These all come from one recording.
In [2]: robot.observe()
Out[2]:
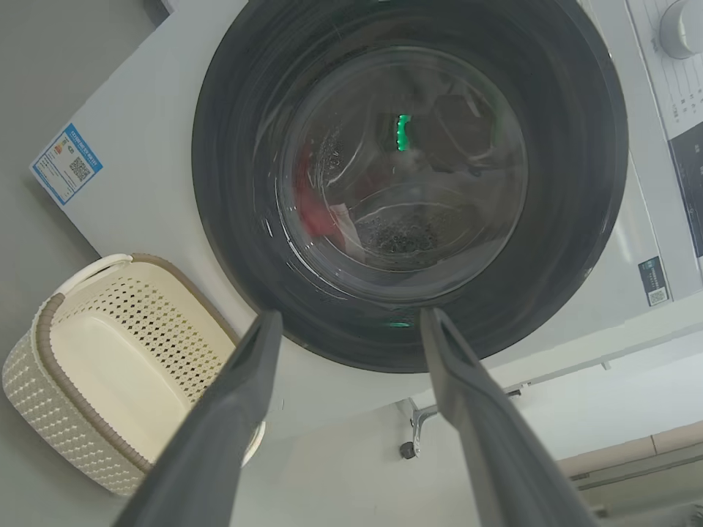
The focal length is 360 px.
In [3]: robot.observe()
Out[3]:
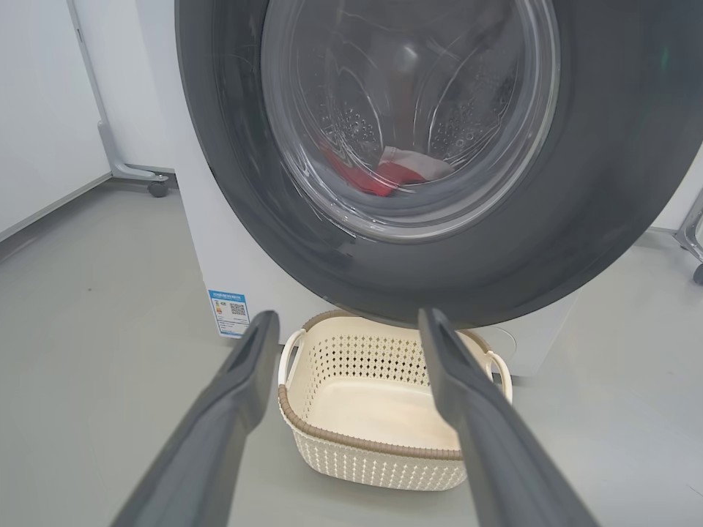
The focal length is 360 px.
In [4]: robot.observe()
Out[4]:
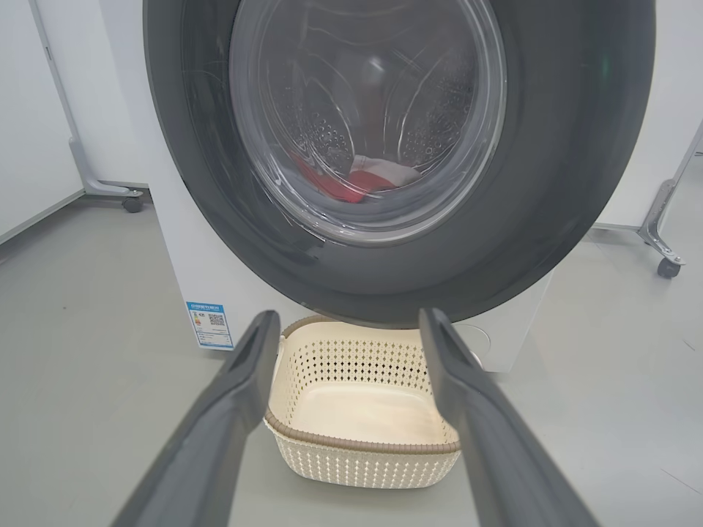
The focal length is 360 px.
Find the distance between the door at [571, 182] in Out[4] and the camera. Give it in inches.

Around 11 inches

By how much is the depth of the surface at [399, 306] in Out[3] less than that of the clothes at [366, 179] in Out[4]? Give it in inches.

5 inches

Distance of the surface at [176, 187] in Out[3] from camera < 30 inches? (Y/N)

N

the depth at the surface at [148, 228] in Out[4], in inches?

Around 44 inches

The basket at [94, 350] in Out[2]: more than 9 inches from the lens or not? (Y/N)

Y

